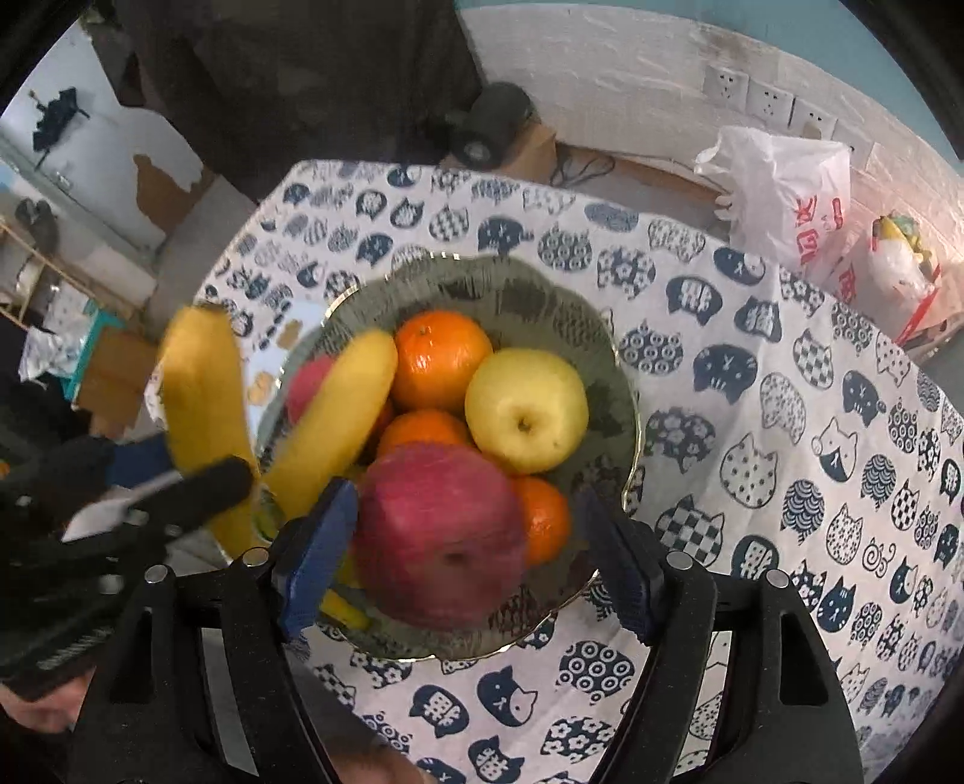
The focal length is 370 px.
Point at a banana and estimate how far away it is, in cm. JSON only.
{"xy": [329, 436], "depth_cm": 16.5}
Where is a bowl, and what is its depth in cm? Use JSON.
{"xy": [510, 298], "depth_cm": 25.1}
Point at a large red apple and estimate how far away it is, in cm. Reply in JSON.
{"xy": [440, 534], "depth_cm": 11.5}
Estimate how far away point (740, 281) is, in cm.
18.7
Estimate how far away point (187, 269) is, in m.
1.371
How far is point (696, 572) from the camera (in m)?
0.065
